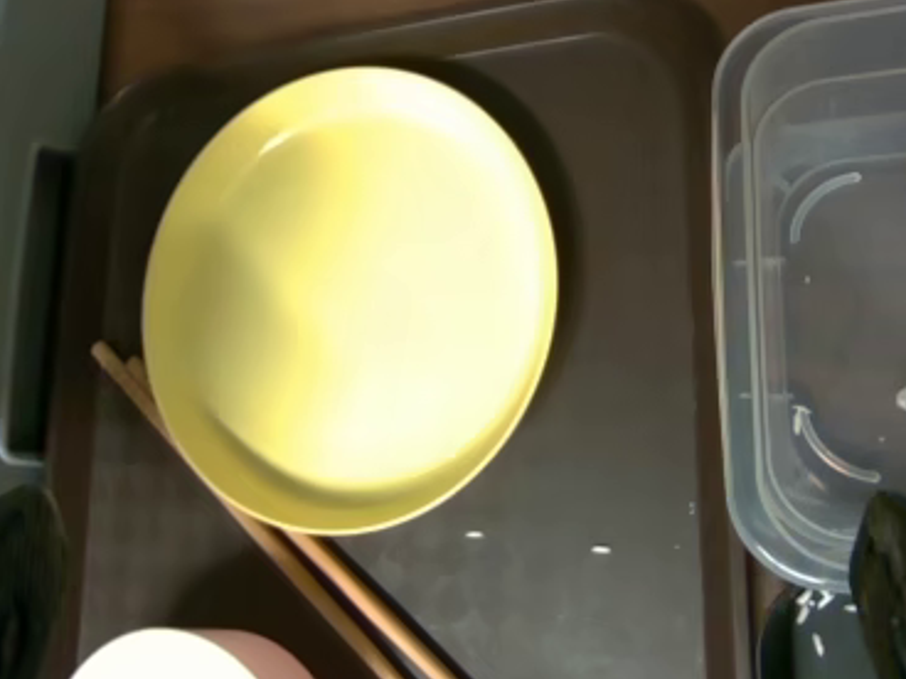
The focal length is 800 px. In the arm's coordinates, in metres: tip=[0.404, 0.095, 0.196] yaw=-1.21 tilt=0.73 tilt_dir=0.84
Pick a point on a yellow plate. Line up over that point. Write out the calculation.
Yellow plate: at (353, 281)
Spot straight below the gripper: (670, 478)
Offset right in the picture ~ -0.124 m
Offset up in the picture ~ 0.077 m
Picture right, in the arm's axes = (cos(yaw), sin(yaw)) = (cos(-1.21), sin(-1.21)) = (0.353, -0.936)
Picture up, in the arm's axes = (-sin(yaw), cos(yaw)) = (0.936, 0.353)
Move = offset right * picture right + offset up * picture up = -0.124 * (0.353, -0.936) + 0.077 * (0.936, 0.353) = (0.028, 0.143) m
Target = tip + move = (0.404, 0.095) + (0.028, 0.143) = (0.432, 0.238) m
Length of the move = sqrt(0.028**2 + 0.143**2) = 0.146 m
Lined up already (within 0.02 m)? 0.146 >= 0.02, so no
